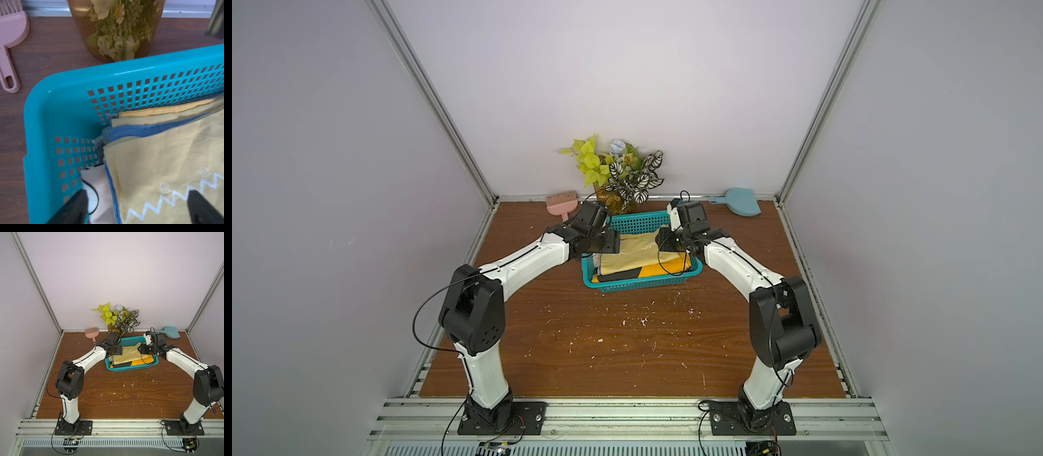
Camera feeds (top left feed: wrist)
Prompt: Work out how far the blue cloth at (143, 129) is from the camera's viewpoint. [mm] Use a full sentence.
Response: The distance from the camera to the blue cloth at (143, 129) is 170mm.

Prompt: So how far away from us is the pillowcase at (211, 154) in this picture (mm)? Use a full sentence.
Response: The distance from the camera to the pillowcase at (211, 154) is 138mm.

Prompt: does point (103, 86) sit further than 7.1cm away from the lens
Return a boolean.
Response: true

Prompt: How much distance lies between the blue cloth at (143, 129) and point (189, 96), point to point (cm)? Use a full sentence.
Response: The actual distance between the blue cloth at (143, 129) and point (189, 96) is close to 9.0cm.

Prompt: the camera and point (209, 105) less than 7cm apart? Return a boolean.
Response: false

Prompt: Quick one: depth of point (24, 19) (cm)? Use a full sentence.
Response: Point (24, 19) has a depth from the camera of 27.5cm.

